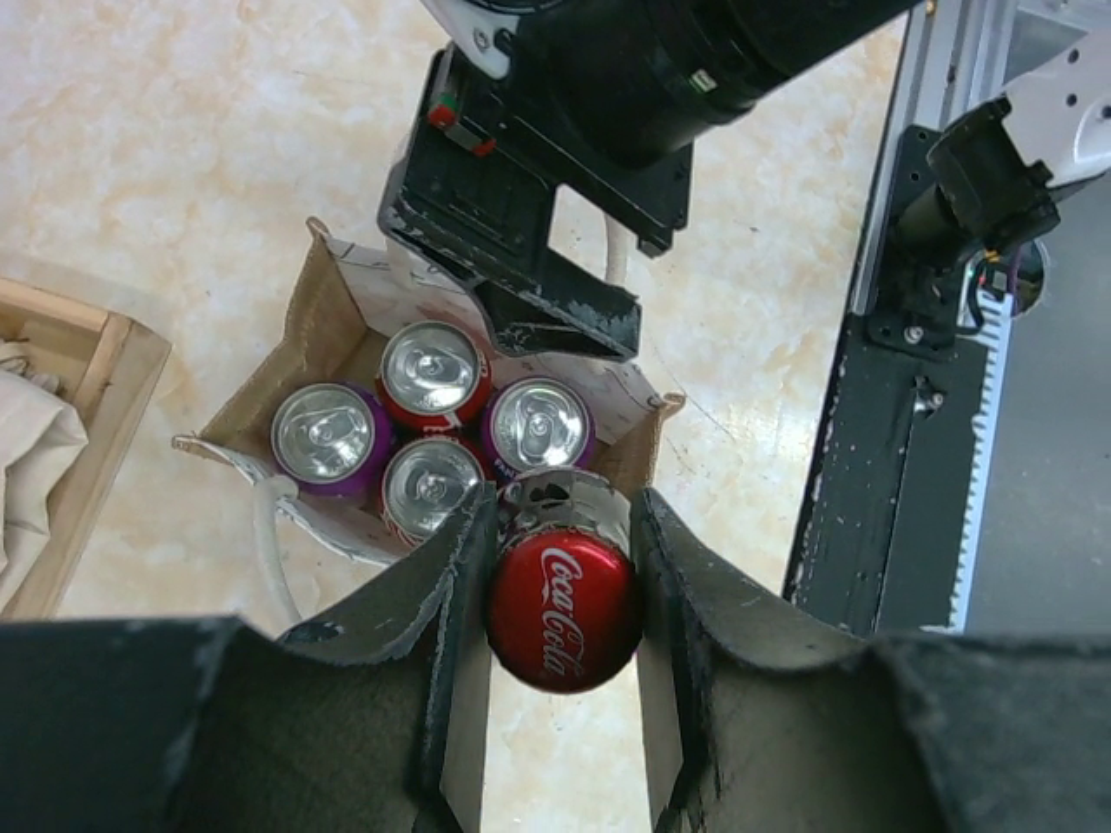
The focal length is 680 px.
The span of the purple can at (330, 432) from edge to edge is 6.3 cm.
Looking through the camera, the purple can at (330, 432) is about 35.9 cm away.
